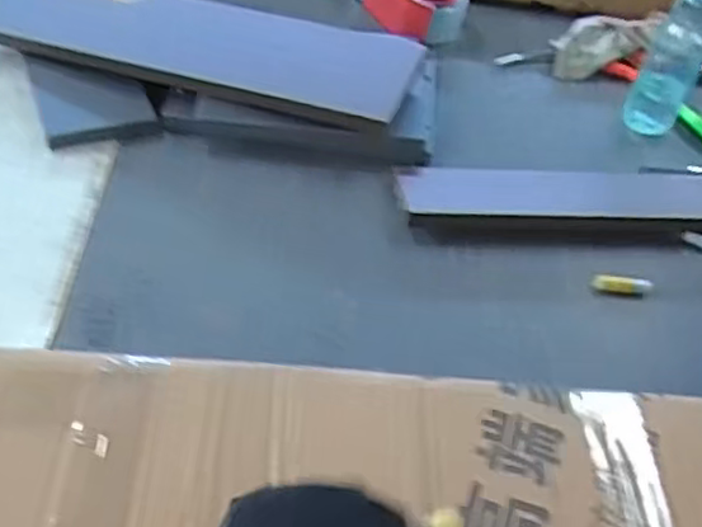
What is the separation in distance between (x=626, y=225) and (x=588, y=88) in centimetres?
26.2

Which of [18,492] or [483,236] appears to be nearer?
[18,492]

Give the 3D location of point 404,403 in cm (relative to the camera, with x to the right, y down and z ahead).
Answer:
(3.4, 9.0, 51.1)

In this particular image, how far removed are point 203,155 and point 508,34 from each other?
516mm

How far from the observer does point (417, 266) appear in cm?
78.8

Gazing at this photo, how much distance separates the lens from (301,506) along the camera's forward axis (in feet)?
1.170

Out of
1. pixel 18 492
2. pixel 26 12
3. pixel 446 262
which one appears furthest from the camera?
pixel 26 12

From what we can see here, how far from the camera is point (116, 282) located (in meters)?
0.734

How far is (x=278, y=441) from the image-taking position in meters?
0.482

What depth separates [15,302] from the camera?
69.8cm

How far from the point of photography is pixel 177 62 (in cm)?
93.0

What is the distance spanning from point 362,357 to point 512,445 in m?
0.236

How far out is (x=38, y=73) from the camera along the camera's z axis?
36.35 inches

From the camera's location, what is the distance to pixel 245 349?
2.344 feet

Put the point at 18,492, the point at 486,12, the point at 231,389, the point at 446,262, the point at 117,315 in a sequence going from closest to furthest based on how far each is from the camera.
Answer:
the point at 18,492, the point at 231,389, the point at 117,315, the point at 446,262, the point at 486,12

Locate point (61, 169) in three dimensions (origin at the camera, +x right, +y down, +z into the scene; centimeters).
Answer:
(-30.2, -9.8, 82.0)

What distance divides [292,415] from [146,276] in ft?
1.011

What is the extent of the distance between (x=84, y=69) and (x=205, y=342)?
0.412 m

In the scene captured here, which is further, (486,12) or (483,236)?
(486,12)

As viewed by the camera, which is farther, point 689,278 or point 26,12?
point 26,12

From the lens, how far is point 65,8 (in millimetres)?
984

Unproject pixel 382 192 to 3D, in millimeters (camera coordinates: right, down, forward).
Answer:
(33, -74, 840)
